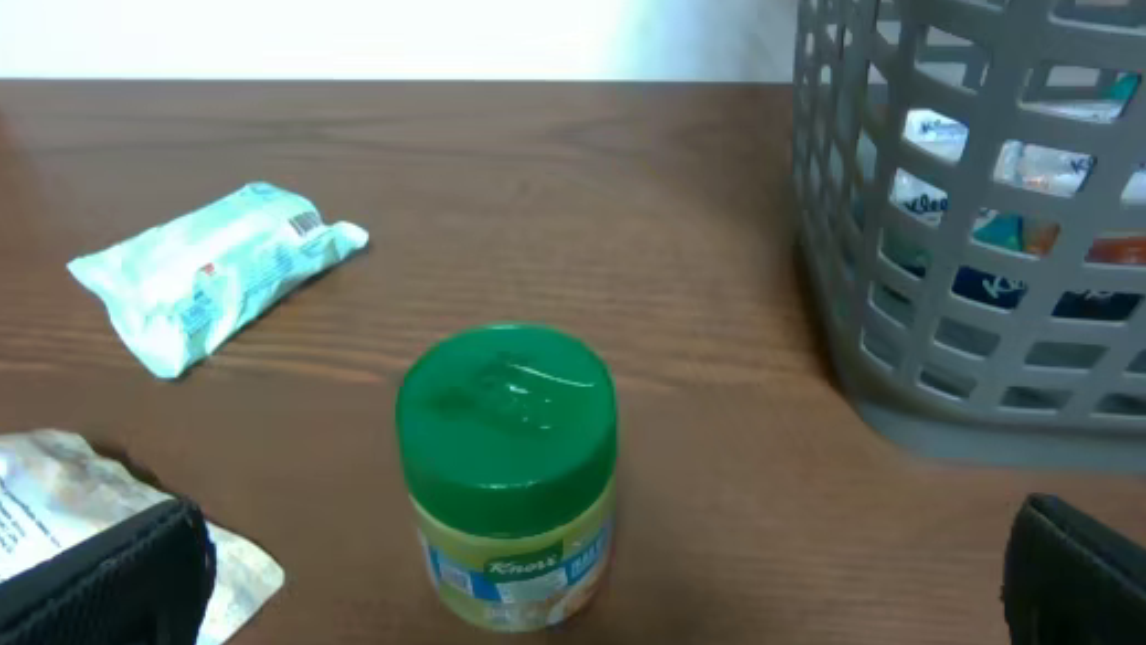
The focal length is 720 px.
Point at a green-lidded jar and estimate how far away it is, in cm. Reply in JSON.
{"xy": [508, 442], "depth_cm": 20.0}
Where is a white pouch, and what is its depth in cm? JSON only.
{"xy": [188, 279], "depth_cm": 34.0}
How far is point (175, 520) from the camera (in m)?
0.09
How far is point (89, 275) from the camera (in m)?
0.35
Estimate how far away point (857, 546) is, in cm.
26.5
